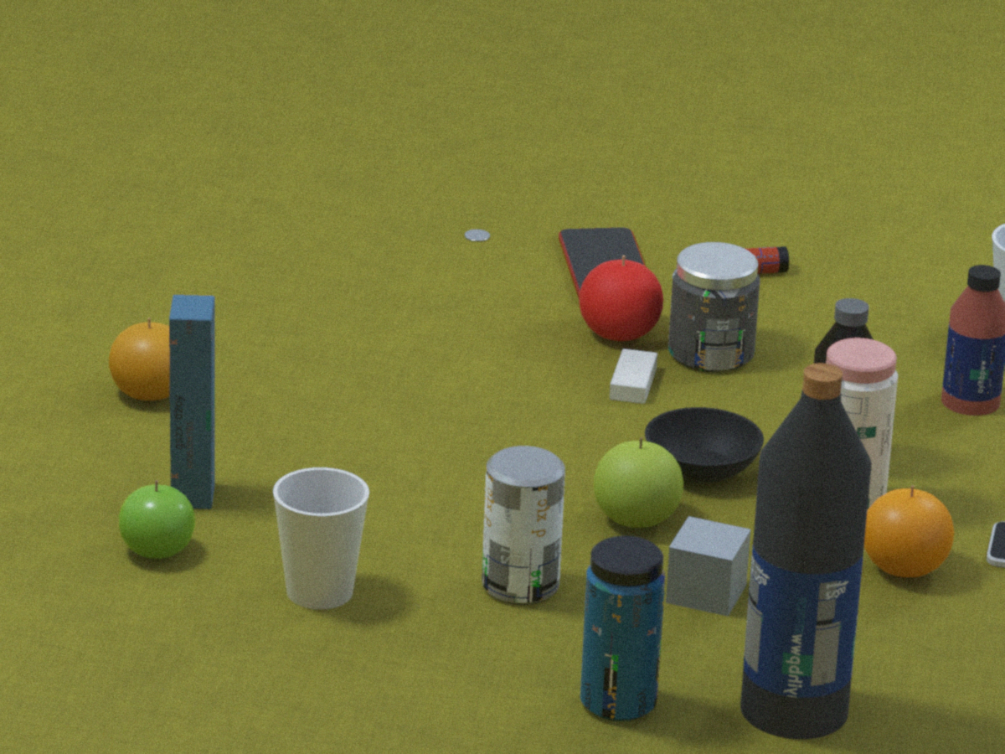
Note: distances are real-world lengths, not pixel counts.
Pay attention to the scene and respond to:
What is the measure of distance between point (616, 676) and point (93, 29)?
1491 millimetres

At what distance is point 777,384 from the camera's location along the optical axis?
11.576ft

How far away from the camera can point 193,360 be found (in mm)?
3216

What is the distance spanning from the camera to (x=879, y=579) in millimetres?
3222

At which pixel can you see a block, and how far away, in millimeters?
(633,376), 3495 millimeters

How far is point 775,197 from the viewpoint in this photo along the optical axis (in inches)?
153.25

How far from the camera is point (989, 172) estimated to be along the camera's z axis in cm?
396.6

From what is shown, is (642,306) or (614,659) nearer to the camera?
(614,659)

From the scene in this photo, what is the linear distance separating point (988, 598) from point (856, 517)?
326mm

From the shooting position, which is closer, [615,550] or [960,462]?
[615,550]

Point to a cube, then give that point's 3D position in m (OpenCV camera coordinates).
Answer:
(708, 565), at (0.173, 0.159, 3.145)

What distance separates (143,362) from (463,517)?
0.35 m

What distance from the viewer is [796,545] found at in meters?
2.92

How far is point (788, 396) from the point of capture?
350.9 centimetres

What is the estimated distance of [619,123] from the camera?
13.264 feet

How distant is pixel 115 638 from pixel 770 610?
552 millimetres

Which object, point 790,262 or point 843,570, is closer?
point 843,570

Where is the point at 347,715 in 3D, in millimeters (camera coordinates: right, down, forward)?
(-124, 272, 3007)

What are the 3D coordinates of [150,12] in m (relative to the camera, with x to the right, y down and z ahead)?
(-0.402, -0.416, 4.267)
